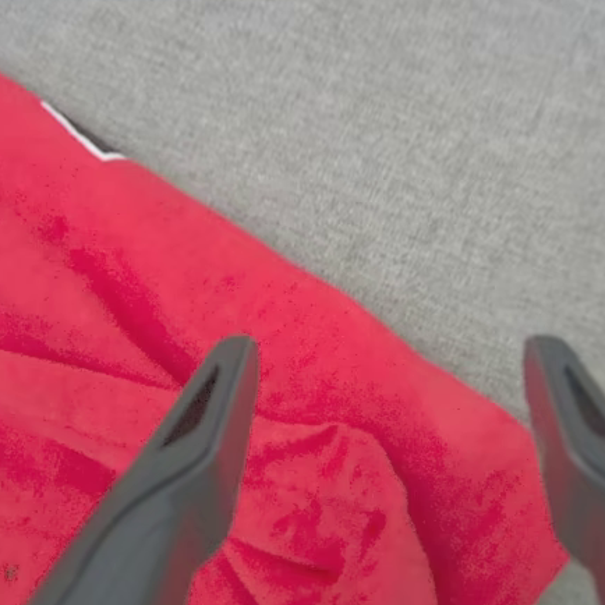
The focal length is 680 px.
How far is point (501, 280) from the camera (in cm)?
17.8
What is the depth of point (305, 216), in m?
0.19
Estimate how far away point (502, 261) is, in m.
0.18
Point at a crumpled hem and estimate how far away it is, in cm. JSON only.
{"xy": [328, 577], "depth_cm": 15.2}
